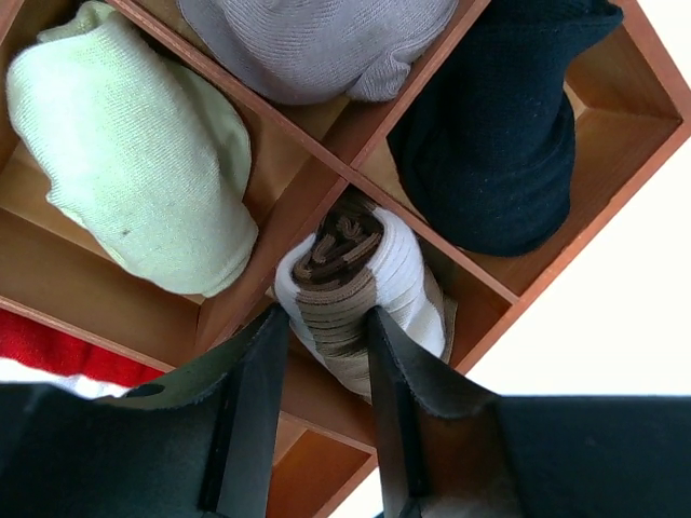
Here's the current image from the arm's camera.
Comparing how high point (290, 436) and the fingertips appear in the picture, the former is lower.
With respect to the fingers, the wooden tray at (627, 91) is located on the right.
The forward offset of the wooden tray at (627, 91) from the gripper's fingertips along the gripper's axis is 6 cm.
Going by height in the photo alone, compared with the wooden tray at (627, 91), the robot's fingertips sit lower.
